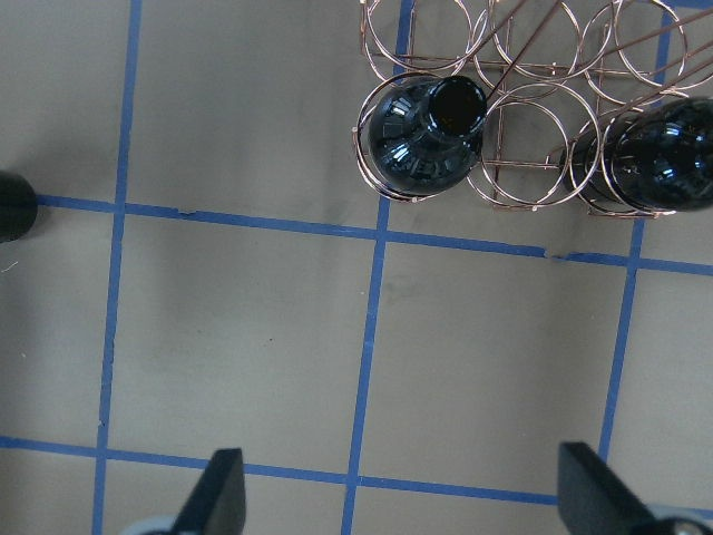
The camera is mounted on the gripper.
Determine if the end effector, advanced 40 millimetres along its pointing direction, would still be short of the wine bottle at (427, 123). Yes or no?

Yes.

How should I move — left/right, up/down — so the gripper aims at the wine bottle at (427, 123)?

Correction is 18 millimetres right and 116 millimetres up.

